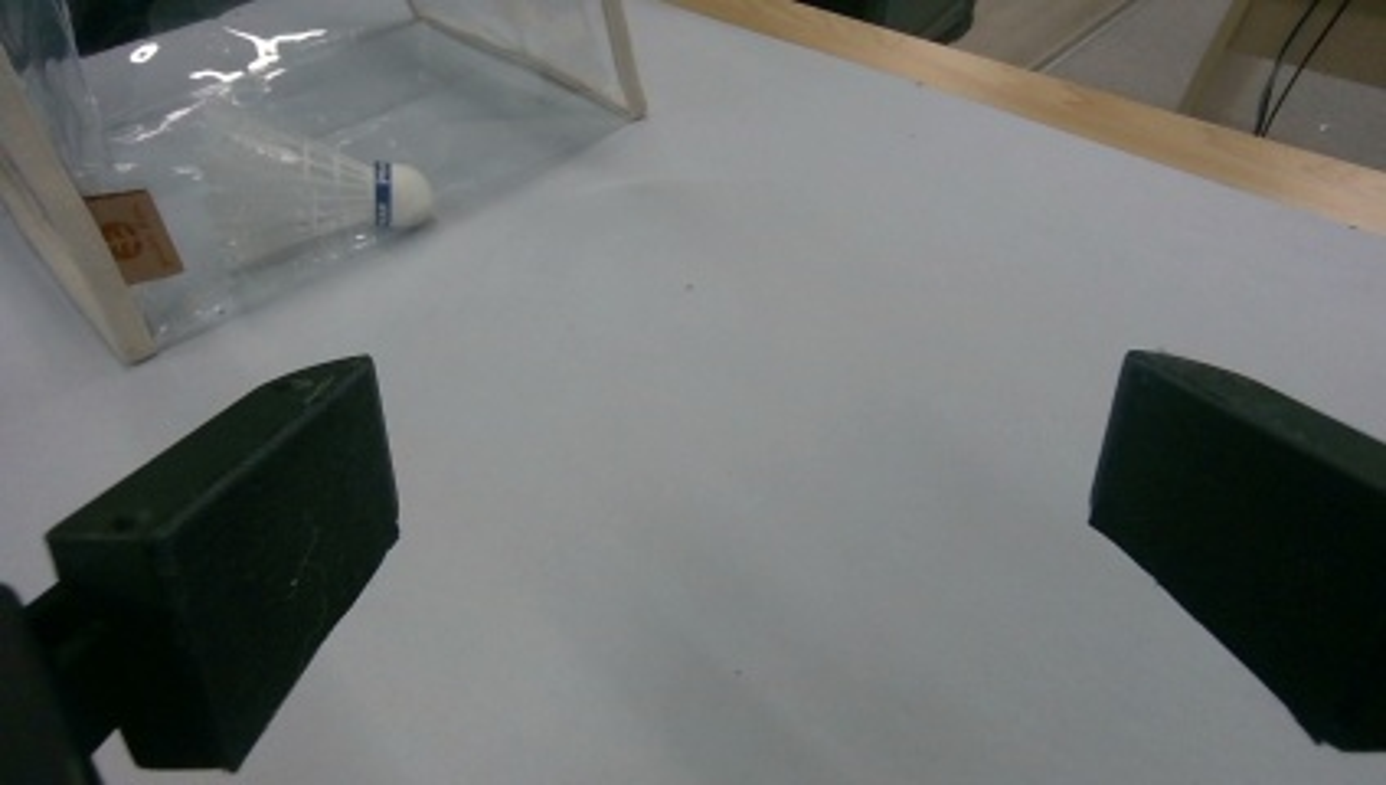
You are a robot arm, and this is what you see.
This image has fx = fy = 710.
Actual length of the small brown label, please.
Options: 13 mm | 29 mm | 6 mm
-> 29 mm
At what distance from the camera does the bag appear?
Options: 232 mm | 500 mm | 1081 mm
-> 232 mm
Please give distance of the small brown label @ (x=138, y=237) from the shuttlecock @ (x=308, y=197).
Options: 124 mm | 256 mm | 529 mm | 60 mm
-> 60 mm
